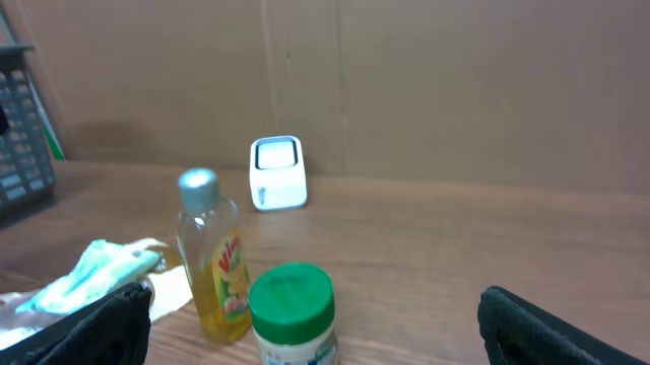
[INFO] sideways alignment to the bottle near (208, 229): Left by 0.095 metres
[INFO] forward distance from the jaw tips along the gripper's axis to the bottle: 0.159 metres
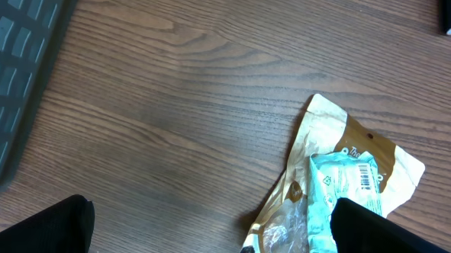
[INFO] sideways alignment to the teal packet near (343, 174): Right by 0.131 metres
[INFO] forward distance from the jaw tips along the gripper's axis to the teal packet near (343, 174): 0.121 metres
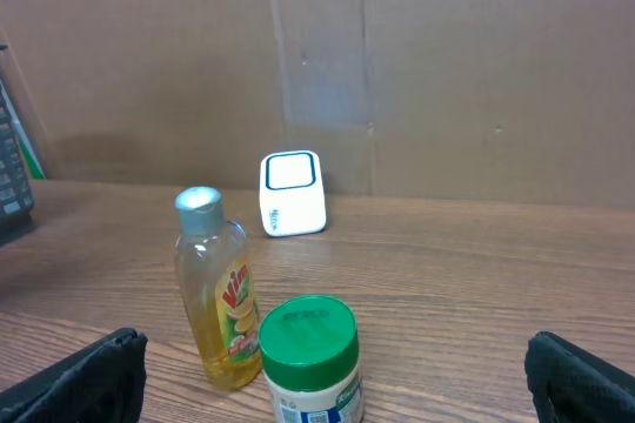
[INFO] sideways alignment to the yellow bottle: Left by 0.094 metres
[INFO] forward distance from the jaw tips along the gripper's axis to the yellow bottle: 0.154 metres
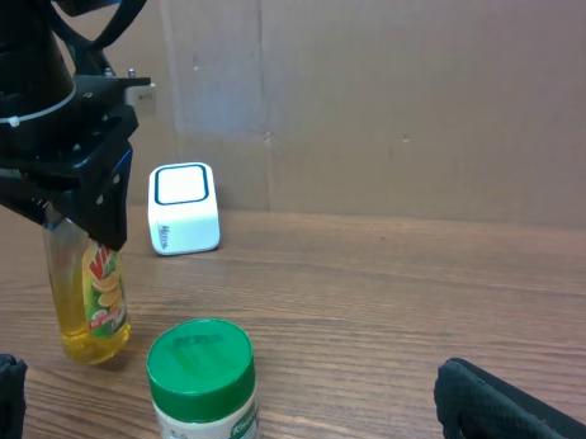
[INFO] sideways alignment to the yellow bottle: Left by 0.112 metres
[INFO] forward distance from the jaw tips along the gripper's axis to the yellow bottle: 0.182 metres
